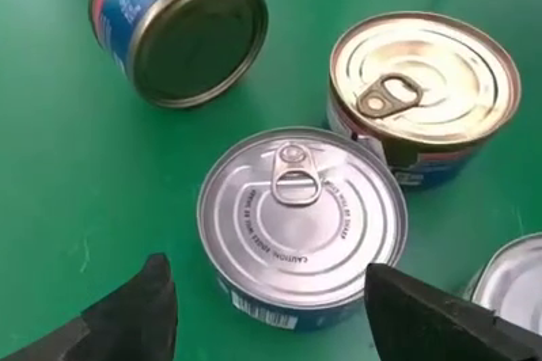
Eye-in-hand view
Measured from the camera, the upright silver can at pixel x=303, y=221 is 184 mm away.
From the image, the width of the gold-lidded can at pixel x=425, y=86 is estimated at 84 mm.
